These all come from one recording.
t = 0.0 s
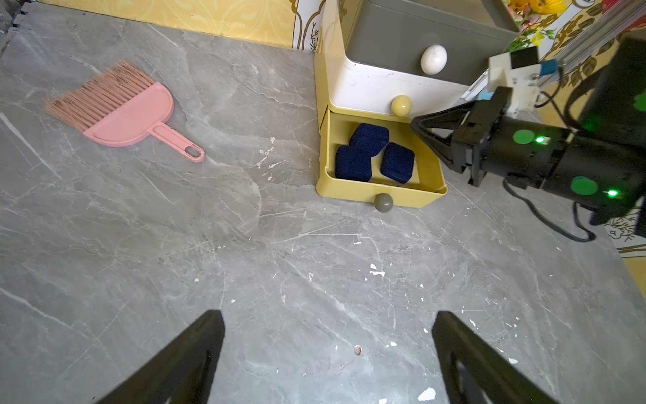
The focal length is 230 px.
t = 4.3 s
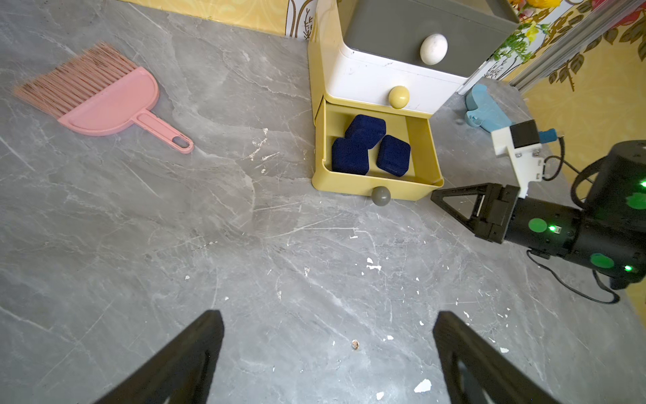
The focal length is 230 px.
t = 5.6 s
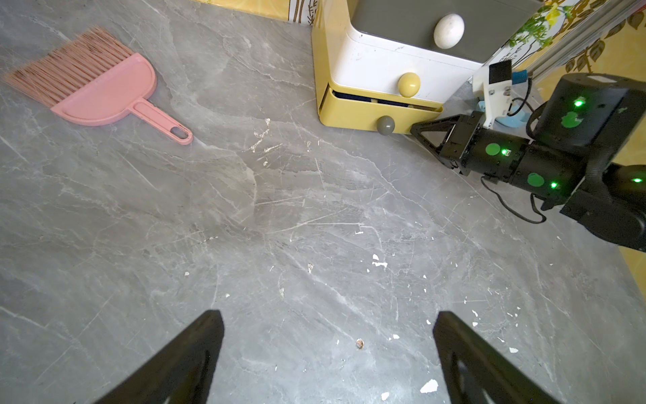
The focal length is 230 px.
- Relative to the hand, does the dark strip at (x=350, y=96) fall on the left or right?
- right
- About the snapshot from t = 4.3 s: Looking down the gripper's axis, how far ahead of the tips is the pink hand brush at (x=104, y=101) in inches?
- about 10.3 in
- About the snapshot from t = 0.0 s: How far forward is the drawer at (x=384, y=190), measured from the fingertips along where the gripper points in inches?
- about 9.8 in
